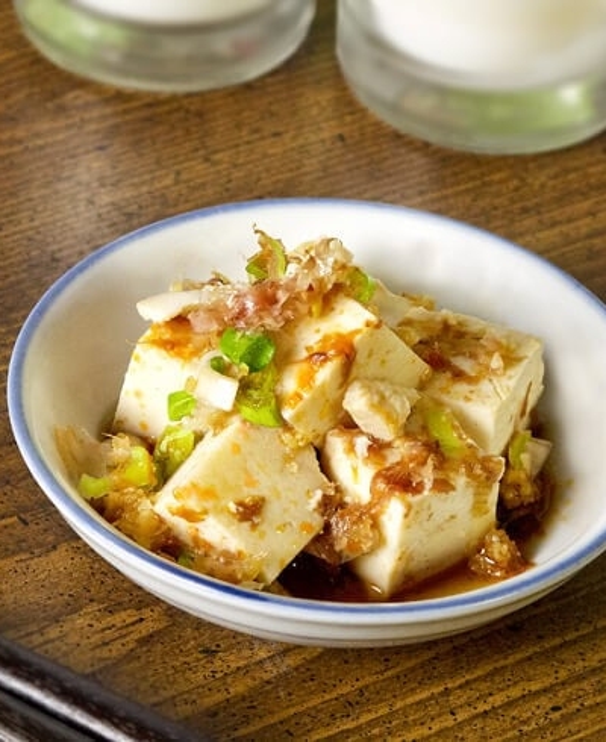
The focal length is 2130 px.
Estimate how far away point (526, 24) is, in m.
0.622
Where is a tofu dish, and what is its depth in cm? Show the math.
Pixel: (320, 433)
Opposite edges: (56, 433), (547, 452)
Apparent size = √((547 - 56)² + (452 - 433)²) = 491 px
Physical size ≈ 11.1 cm
Distance from the camera = focal length × physical size / apparent size = 2130 × 11.1 / 491 = 48.2 cm
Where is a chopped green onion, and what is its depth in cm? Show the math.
Pixel: (259, 399)
Opposite edges: (256, 373), (264, 426)
Apparent size = √((264 - 256)² + (426 - 373)²) = 54 px
Physical size ≈ 1.2 cm
Distance from the camera = focal length × physical size / apparent size = 2130 × 1.2 / 54 = 47.3 cm
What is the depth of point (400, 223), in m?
0.545
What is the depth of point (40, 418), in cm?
48.5
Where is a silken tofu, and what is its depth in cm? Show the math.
Pixel: (246, 501)
Opposite edges: (173, 530), (320, 471)
Apparent size = √((320 - 173)² + (530 - 471)²) = 158 px
Physical size ≈ 3.5 cm
Distance from the camera = focal length × physical size / apparent size = 2130 × 3.5 / 158 = 47.2 cm
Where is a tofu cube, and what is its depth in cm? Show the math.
Pixel: (412, 505)
Opposite edges: (323, 456), (479, 541)
Apparent size = √((479 - 323)² + (541 - 456)²) = 178 px
Physical size ≈ 3.9 cm
Distance from the camera = focal length × physical size / apparent size = 2130 × 3.9 / 178 = 46.7 cm
